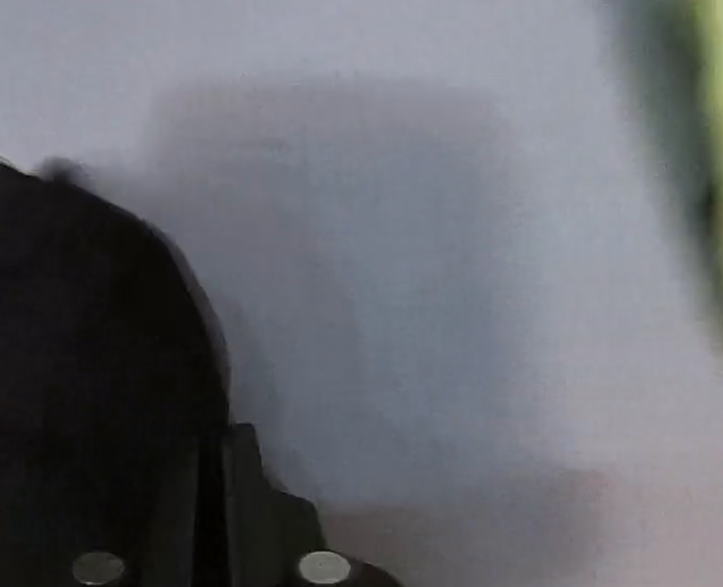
### Guess how far pixel column 520, row 7 is from the lens.
a. 33.1cm b. 18.4cm
b.

### Guess how far pixel column 114, row 259 is from the lens.
a. 27.3cm b. 8.7cm c. 15.4cm d. 48.6cm
c.

### Guess how far pixel column 641, row 312 is from the lens.
a. 106.8cm b. 15.1cm c. 55.6cm d. 28.9cm
b.

### Guess how far pixel column 72, row 274 is from the lens.
a. 22.8cm b. 15.3cm
b.

### Guess how far pixel column 420, row 504 is from the lens.
a. 20.1cm b. 13.8cm
b.

### Guess how far pixel column 144, row 121 is from the lens.
a. 36.0cm b. 17.3cm
b.

